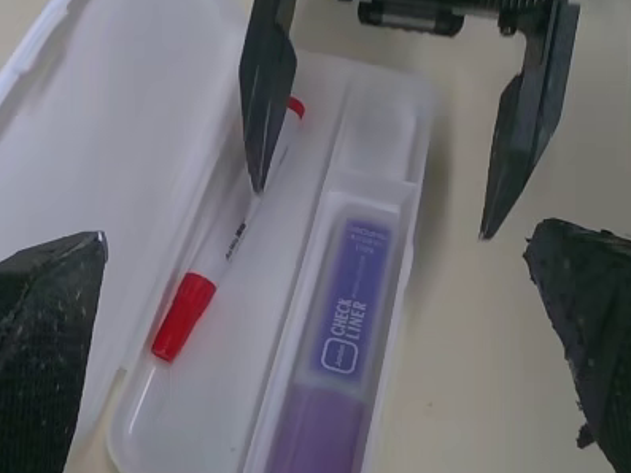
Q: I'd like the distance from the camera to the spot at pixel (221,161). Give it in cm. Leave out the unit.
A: 26.2
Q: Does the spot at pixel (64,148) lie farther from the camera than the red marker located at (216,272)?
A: no
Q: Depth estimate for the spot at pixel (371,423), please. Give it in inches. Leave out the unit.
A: 8.5
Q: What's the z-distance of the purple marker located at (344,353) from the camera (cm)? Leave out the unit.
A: 22.1
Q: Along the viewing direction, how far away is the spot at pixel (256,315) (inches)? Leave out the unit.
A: 9.4
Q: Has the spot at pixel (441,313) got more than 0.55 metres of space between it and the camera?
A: no
